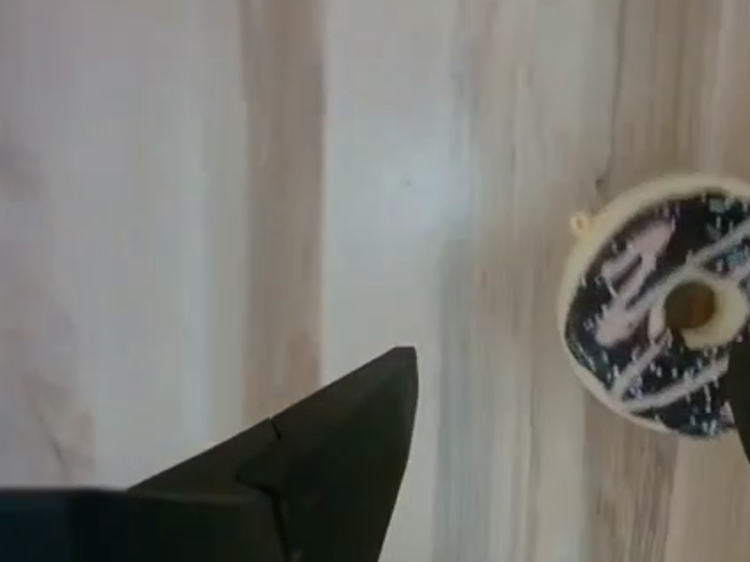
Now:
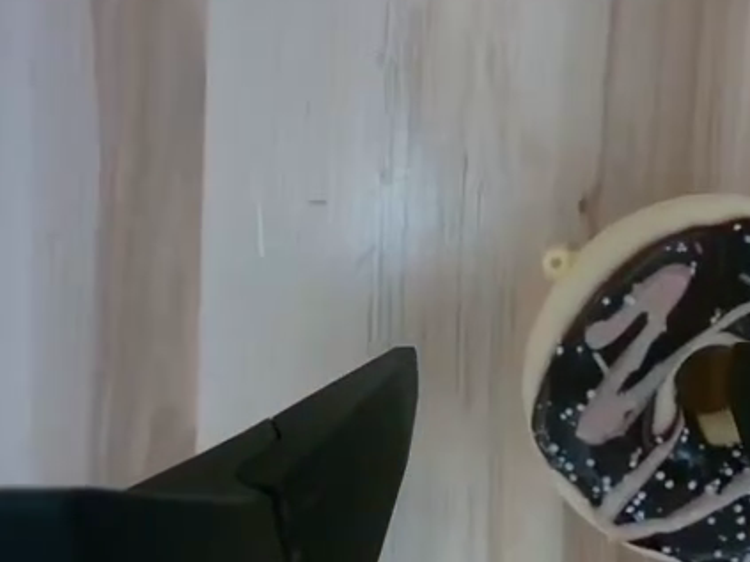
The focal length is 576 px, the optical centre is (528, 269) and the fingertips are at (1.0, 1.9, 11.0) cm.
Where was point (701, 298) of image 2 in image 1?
[679, 245]
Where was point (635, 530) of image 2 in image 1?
[636, 404]
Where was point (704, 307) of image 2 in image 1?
[681, 250]
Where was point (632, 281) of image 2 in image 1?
[631, 233]
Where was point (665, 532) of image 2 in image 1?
[657, 407]
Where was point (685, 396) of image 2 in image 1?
[671, 317]
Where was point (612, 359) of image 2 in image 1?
[618, 287]
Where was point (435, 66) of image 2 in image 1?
[489, 79]
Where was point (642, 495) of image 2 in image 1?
[640, 380]
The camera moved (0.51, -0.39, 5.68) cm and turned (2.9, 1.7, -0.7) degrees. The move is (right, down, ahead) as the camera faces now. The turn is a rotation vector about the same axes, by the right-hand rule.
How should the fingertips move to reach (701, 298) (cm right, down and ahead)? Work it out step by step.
Match in image 1: (679, 245)
Lens distortion: small
With the camera's turn undone = (679, 245) rotated by (-2.9, -1.7, 0.7) degrees = (661, 276)
Shift in x = 661 - 701 = -40 px
Pixels from centre = 661 - 528 = 133 px
Depth = (focal length * move right - pixels from centre * move ahead) / shift = (576 * 0.51 - 133 * 5.68) / (-40) = (293.76 - 755.44) / (-40) = -461.68 / (-40) = 11.5 cm
Right of the camera = (x - centre x) * depth / focal length = (701 - 528) * 11.5 / 576 = 3.5 cm
Down from the camera = (y - centre y) * depth / focal length = (298 - 269) * 11.5 / 576 = 0.6 cm
From the fingertips = (right, down, depth) - fingertips = (3.5, 0.6, 11.5) - (1.0, 1.9, 11.0) = (2.5, -1.3, 0.5) cm
Between the fingers? maybe
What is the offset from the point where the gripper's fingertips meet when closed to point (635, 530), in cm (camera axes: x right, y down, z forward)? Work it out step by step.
Match in image 1: (636, 404)
Lens distortion: small
With the camera's turn undone = (636, 404) rotated by (-2.9, -1.7, 0.7) degrees = (618, 436)
Shift in y = 436 - 530 = -94 px
Pixels from centre = 436 - 269 = 167 px
Depth = (focal length * move down - pixels from centre * move ahead) / shift = (576 * (-0.39) - 167 * 5.68) / (-94) = (-224.64 - 948.56) / (-94) = -1173.2 / (-94) = 12.5 cm
Right of the camera = (x - centre x) * depth / focal length = (635 - 528) * 12.5 / 576 = 2.3 cm
Down from the camera = (y - centre y) * depth / focal length = (530 - 269) * 12.5 / 576 = 5.7 cm
From the fingertips = (right, down, depth) - fingertips = (2.3, 5.7, 12.5) - (1.0, 1.9, 11.0) = (1.3, 3.8, 1.5) cm
Between the fingers? no
